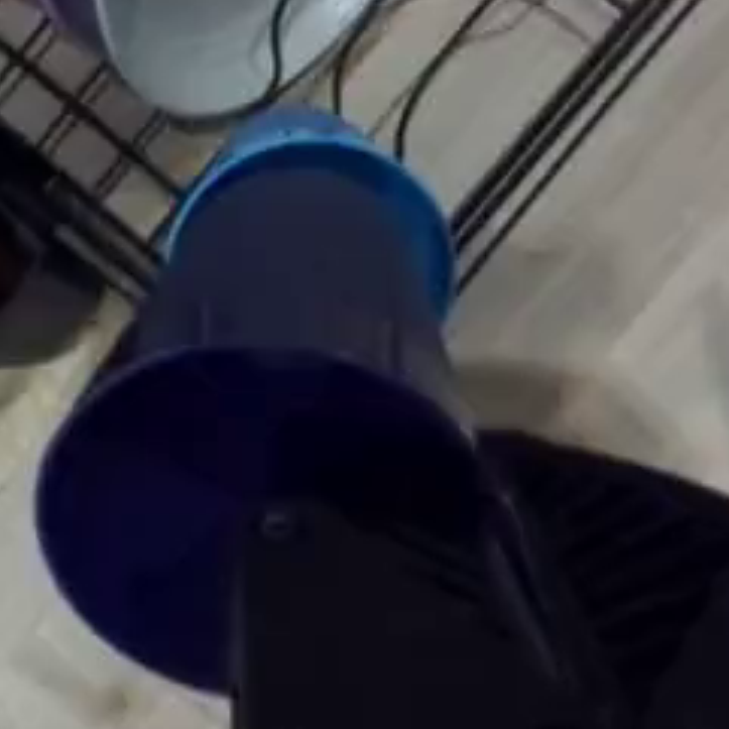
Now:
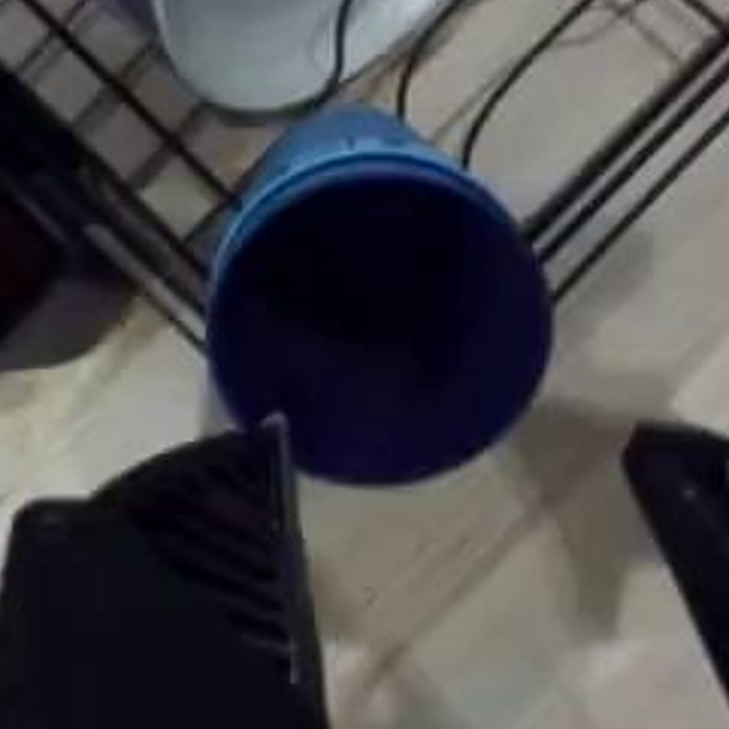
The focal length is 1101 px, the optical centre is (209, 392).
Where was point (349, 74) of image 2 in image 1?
[289, 77]
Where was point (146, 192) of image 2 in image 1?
[109, 199]
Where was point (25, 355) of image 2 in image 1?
[5, 351]
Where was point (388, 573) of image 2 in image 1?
hidden
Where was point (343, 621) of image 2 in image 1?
hidden
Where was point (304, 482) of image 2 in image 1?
hidden
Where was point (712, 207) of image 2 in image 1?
[632, 174]
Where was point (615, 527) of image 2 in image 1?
hidden
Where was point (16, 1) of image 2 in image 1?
out of view
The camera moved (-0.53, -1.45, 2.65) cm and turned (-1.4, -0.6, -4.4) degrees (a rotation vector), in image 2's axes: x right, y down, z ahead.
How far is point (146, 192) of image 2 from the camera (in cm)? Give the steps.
In image 1: (109, 199)
Lens distortion: small
Corrected for the turn = (109, 199) rotated by (1.4, 0.6, 4.4) degrees = (136, 165)
Parallax in y = 165 - 192 = -27 px
Pixels from centre = 165 - 392 = -227 px
Depth = (focal length · move down - pixels from centre · move ahead) / parallax = (1101 · (-1.45) - (-227) · 2.65) / (-27) = (-1596.45 - (-601.55)) / (-27) = -994.9 / (-27) = 36.8 cm
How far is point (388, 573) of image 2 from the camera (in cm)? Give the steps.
In image 1: hidden, so can't triangulate
Depth by eye ≈ 36.9 cm
